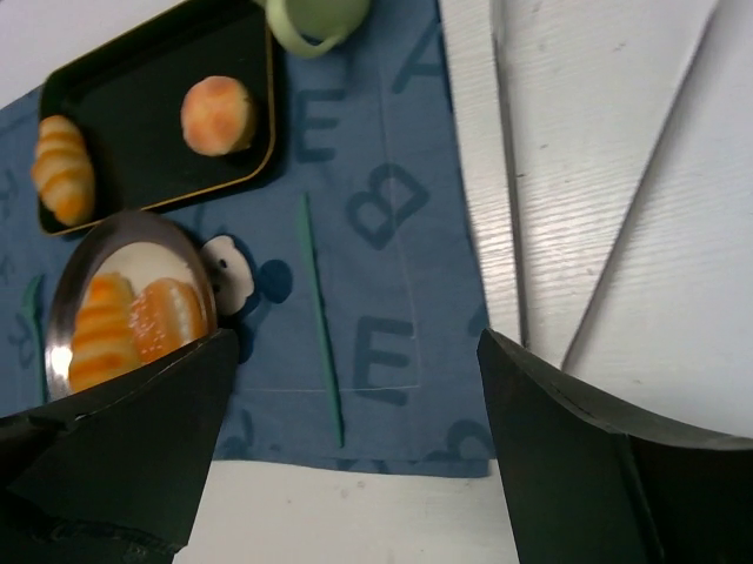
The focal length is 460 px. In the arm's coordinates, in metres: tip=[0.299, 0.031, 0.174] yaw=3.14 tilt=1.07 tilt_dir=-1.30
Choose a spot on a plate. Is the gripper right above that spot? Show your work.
Plate: pixel (142, 246)
Where the gripper would land: (480, 342)
Offset right in the picture ≈ -0.297 m
Offset up in the picture ≈ 0.085 m
Picture right, in the arm's axes = (cos(yaw), sin(yaw)) = (cos(3.14), sin(3.14)) = (-1.000, 0.002)
Picture up, in the arm's axes = (-sin(yaw), cos(yaw)) = (-0.002, -1.000)
Move = offset right * picture right + offset up * picture up = -0.297 * (-1.000, 0.002) + 0.085 * (-0.002, -1.000) = (0.297, -0.086) m
Goal = tip + move = (0.299, 0.031) + (0.297, -0.086) = (0.596, -0.055) m
Length of the move = sqrt(0.297^2 + (-0.086)^2) = 0.309 m
Lined up (within 0.02 m)? 0.309 >= 0.02, so no
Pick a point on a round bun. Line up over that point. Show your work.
Round bun: pixel (218, 112)
Where the gripper would land: (480, 342)
Offset right in the picture ≈ -0.185 m
Offset up in the picture ≈ 0.175 m
Picture right, in the arm's axes = (cos(yaw), sin(yaw)) = (cos(3.14), sin(3.14)) = (-1.000, 0.002)
Picture up, in the arm's axes = (-sin(yaw), cos(yaw)) = (-0.002, -1.000)
Move = offset right * picture right + offset up * picture up = -0.185 * (-1.000, 0.002) + 0.175 * (-0.002, -1.000) = (0.185, -0.175) m
Goal = tip + move = (0.299, 0.031) + (0.185, -0.175) = (0.484, -0.144) m
Length of the move = sqrt(0.185^2 + (-0.175)^2) = 0.255 m
Already lined up (within 0.02 m)? 0.255 >= 0.02, so no
